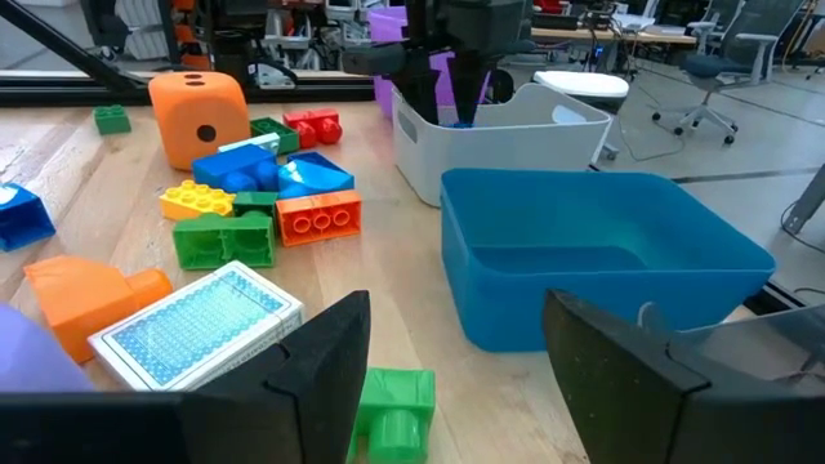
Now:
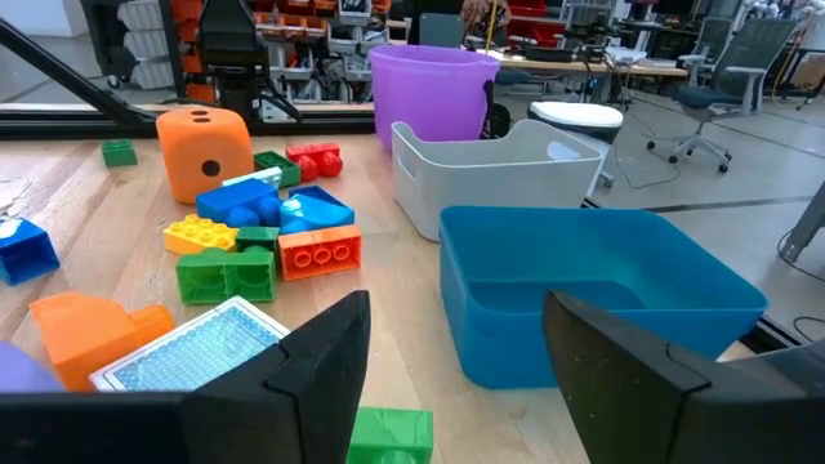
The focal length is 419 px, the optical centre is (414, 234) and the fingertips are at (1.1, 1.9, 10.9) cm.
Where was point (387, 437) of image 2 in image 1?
[389, 397]
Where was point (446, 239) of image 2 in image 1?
[448, 202]
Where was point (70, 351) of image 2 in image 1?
[67, 314]
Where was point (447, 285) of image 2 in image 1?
[449, 250]
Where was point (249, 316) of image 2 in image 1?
[248, 280]
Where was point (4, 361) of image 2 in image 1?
[4, 324]
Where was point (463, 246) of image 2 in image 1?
[465, 210]
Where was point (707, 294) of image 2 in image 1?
[712, 256]
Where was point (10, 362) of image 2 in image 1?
[10, 325]
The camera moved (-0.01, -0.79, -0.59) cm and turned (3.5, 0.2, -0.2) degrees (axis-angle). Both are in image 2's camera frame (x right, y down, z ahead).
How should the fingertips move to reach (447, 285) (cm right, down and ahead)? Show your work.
In image 1: (449, 250)
Lens distortion: small
With the camera's turn undone = (449, 250) rotated by (-3.5, -0.2, 0.2) degrees = (448, 276)
Disparity in y = 276 − 285 = -9 px, too small to triangulate
Depth ≈ 28.6 cm
Right of the camera = (x − centre x) × depth / focal length = (447 − 414) × 28.6 / 419 = 2.3 cm
Down from the camera = (y − centre y) × depth / focal length = (285 − 234) × 28.6 / 419 = 3.5 cm
Offset = (right, down, depth) − fingertips = (2.3, 3.5, 28.6) − (1.1, 1.9, 10.9) = (1.2, 1.6, 17.7) cm
Between the fingers? no
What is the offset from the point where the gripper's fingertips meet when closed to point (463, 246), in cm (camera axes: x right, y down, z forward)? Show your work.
In image 1: (465, 210)
Lens distortion: small
With the camera's turn undone = (465, 210) rotated by (-3.5, -0.2, 0.2) degrees = (463, 236)
Disparity in y = 236 − 246 = -10 px
Pixels from centre = 236 − 234 = 2 px
Depth = (focal length × move down − pixels from centre × move ahead) / disparity = (419 × (-0.79) − 2 × (-0.59)) / (-10) = (-331.01 − (-1.18)) / (-10) = -329.83 / (-10) = 33.0 cm
Right of the camera = (x − centre x) × depth / focal length = (463 − 414) × 33.0 / 419 = 3.9 cm
Down from the camera = (y − centre y) × depth / focal length = (246 − 234) × 33.0 / 419 = 0.9 cm
Offset = (right, down, depth) − fingertips = (3.9, 0.9, 33.0) − (1.1, 1.9, 10.9) = (2.8, -1.0, 22.1) cm
Between the fingers? no
